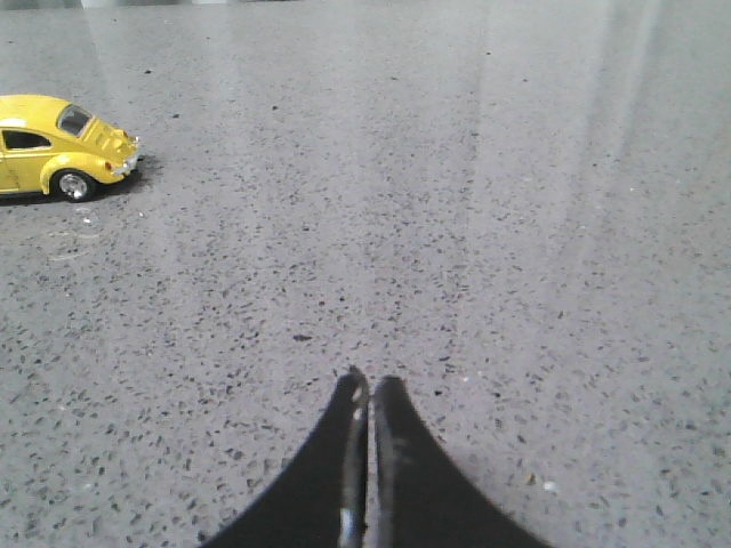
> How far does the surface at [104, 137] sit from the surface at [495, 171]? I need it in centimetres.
Around 19.0 centimetres.
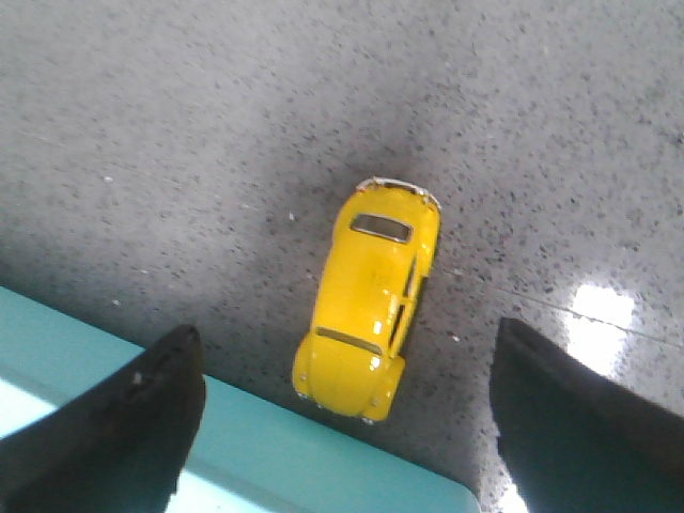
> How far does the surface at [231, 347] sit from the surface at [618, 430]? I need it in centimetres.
Around 21.7 centimetres.
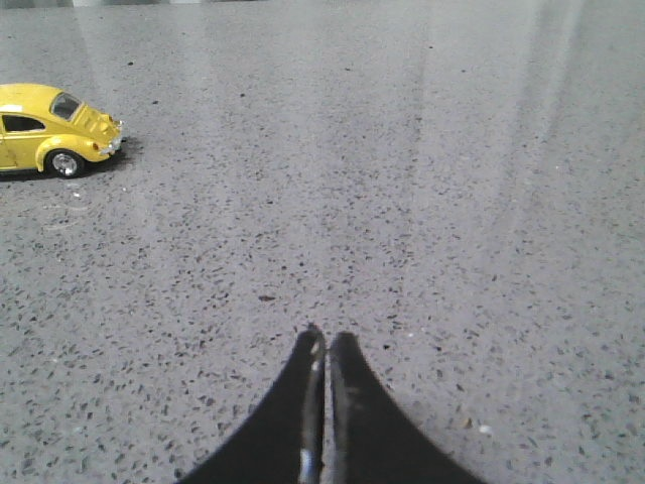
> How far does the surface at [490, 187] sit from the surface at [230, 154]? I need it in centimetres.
Around 14.4 centimetres.
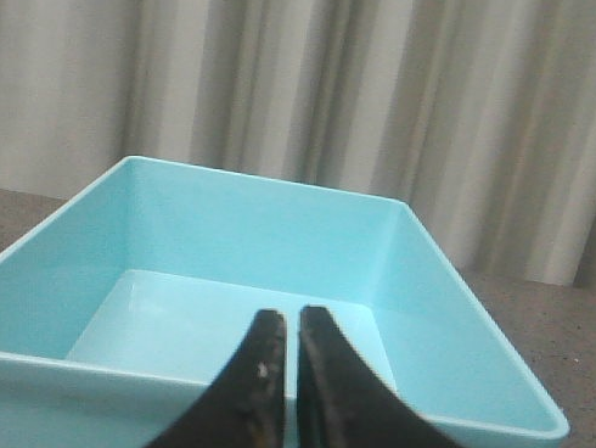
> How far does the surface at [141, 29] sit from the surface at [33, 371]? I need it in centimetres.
Around 51.0 centimetres.
